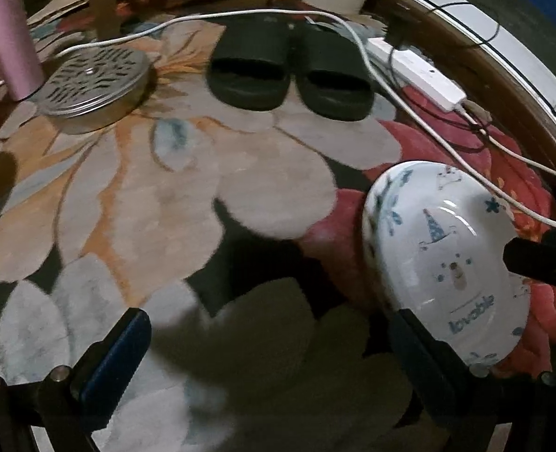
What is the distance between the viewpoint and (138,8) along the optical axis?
0.409 m

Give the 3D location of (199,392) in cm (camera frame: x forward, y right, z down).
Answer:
(16.8, -5.3, 11.3)

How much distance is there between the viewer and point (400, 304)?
6.75 inches

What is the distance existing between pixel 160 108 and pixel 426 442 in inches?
16.34

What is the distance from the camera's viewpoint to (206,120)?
11.00 inches

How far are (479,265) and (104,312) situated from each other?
1.087 ft

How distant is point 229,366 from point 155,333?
57 mm

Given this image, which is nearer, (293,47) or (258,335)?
(258,335)

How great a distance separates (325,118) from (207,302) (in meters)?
0.234

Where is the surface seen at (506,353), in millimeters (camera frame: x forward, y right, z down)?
(163, 187, 103)

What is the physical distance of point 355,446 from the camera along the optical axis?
0.163 metres

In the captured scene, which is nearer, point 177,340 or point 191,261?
point 177,340

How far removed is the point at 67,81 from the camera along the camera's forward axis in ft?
0.777

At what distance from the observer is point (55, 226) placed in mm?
199

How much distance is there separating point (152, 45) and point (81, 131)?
0.196m

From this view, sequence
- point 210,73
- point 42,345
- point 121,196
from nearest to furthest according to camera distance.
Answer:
point 42,345 → point 121,196 → point 210,73

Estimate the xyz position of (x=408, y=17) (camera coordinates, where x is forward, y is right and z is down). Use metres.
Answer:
(0.354, 0.220, -0.349)

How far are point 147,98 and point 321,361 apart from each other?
317 millimetres

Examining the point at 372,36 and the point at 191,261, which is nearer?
the point at 191,261

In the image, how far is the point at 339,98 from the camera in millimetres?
299

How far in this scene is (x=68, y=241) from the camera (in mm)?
196

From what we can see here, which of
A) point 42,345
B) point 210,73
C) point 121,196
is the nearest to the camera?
point 42,345

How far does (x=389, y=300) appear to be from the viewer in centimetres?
18.1
